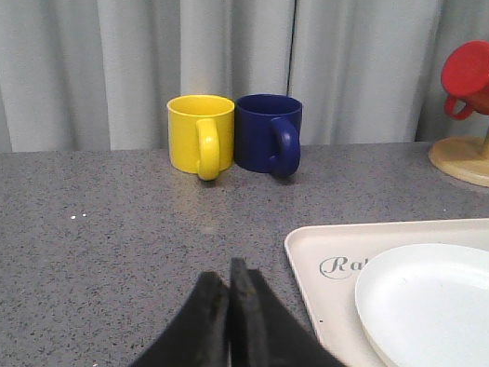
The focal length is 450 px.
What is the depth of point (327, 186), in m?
0.57
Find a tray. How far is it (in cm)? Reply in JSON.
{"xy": [329, 255], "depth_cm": 44.2}
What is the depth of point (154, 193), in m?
0.55
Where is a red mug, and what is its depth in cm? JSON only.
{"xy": [482, 75], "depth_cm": 50.6}
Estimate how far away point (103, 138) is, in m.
0.68
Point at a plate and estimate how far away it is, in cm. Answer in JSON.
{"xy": [441, 306], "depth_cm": 38.0}
